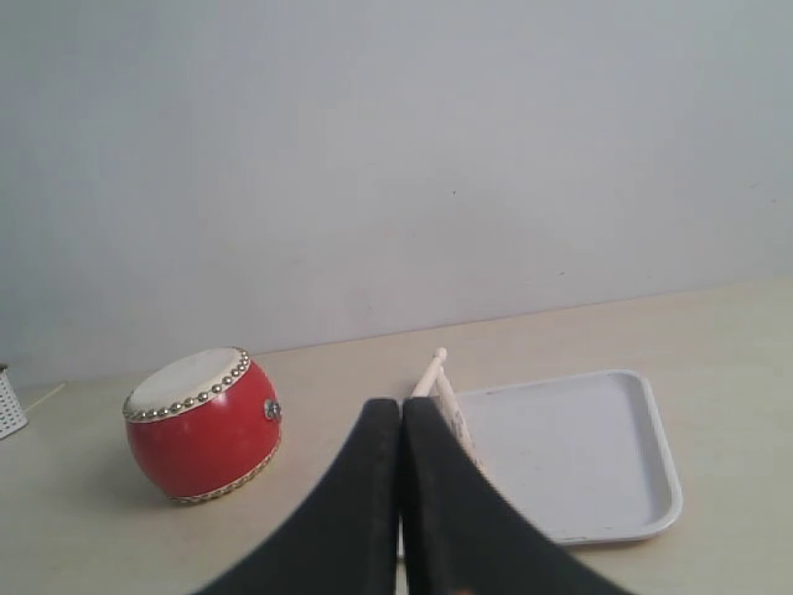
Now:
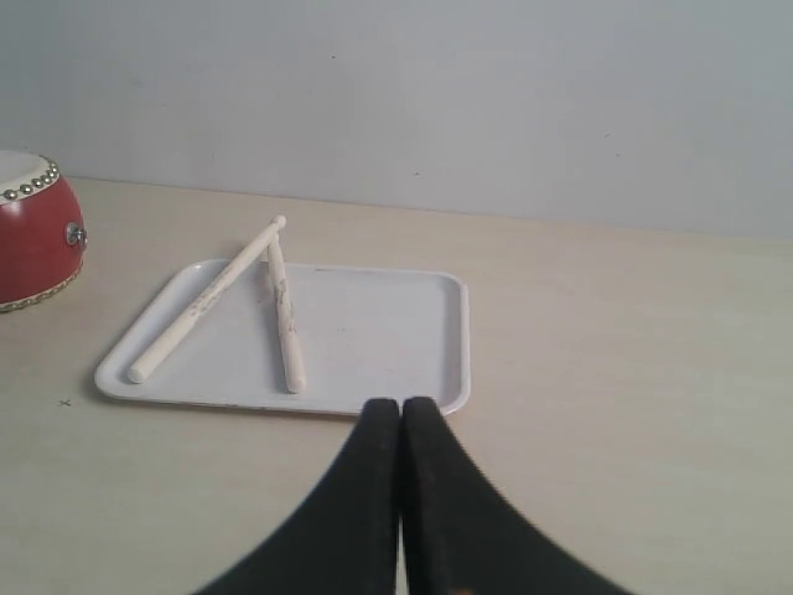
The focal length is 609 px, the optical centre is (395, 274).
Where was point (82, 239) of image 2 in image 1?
[277, 412]
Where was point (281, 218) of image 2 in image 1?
[442, 350]
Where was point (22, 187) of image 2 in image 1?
[225, 380]
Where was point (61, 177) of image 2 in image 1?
[252, 362]
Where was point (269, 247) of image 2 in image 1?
[437, 381]
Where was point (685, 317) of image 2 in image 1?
out of view
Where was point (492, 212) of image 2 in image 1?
[652, 293]
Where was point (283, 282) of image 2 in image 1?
[457, 413]
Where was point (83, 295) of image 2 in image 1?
[287, 463]
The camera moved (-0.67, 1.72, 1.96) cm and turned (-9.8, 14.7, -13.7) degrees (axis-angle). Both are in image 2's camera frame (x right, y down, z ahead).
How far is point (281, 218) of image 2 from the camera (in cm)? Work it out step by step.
Match in image 1: (442, 350)
Lens distortion: small
Corrected for the turn = (442, 350) rotated by (9.8, -14.7, 13.7) degrees = (279, 236)
Disparity in y = 236 - 218 = 18 px
Pixels from centre = 236 - 274 = -38 px
Depth = (focal length * move down - pixels from centre * move ahead) / disparity = (609 * 1.72 - (-38) * 1.96) / 18 = (1047.48 - (-74.48)) / 18 = 1121.96 / 18 = 62.3 cm
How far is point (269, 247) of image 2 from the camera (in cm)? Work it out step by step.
Match in image 1: (437, 381)
Lens distortion: small
Corrected for the turn = (437, 381) rotated by (9.8, -14.7, 13.7) degrees = (267, 265)
Disparity in y = 265 - 247 = 18 px
Pixels from centre = 265 - 274 = -9 px
Depth = (focal length * move down - pixels from centre * move ahead) / disparity = (609 * 1.72 - (-9) * 1.96) / 18 = (1047.48 - (-17.64)) / 18 = 1065.12 / 18 = 59.2 cm
